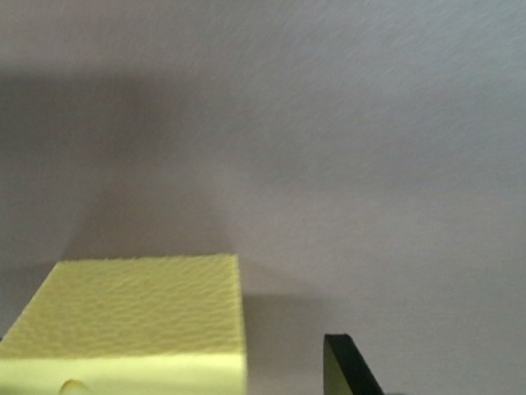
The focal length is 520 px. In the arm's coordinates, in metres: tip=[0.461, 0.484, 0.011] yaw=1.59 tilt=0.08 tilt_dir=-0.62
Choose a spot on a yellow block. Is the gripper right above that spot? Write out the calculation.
Yellow block: at (117, 375)
Spot straight below the gripper: (171, 345)
Error right in the picture ≈ -0.007 m
Error up in the picture ≈ 0.020 m, after correcting for the viewing angle (in raw pixels, the point is below the landing spot)
Picture right, in the arm's axes = (cos(yaw), sin(yaw)) = (cos(1.59), sin(1.59)) = (-0.019, 1.000)
Picture up, in the arm's axes = (-sin(yaw), cos(yaw)) = (-1.000, -0.019)
Move = error right * picture right + error up * picture up = -0.007 * (-0.019, 1.000) + 0.020 * (-1.000, -0.019) = (-0.020, -0.007) m
New position = tip + move = (0.461, 0.484) + (-0.020, -0.007) = (0.441, 0.477) m
Length of the move = sqrt((-0.020)^2 + (-0.007)^2) = 0.021 m
Lined up (within 0.02 m)? 0.021 >= 0.02, so no
